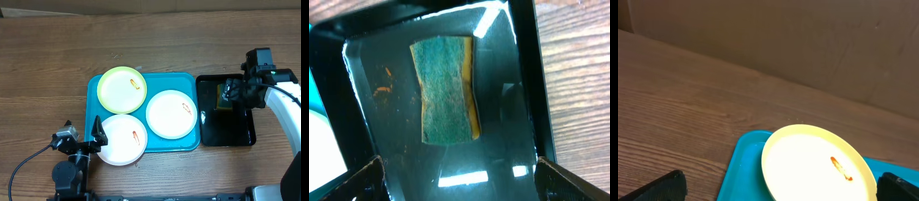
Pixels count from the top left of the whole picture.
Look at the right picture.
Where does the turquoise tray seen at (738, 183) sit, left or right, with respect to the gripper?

left

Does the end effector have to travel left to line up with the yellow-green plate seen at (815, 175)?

no

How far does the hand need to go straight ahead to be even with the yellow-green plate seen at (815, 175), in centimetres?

about 16.6 centimetres

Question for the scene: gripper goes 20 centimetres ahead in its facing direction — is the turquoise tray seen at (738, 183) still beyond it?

no

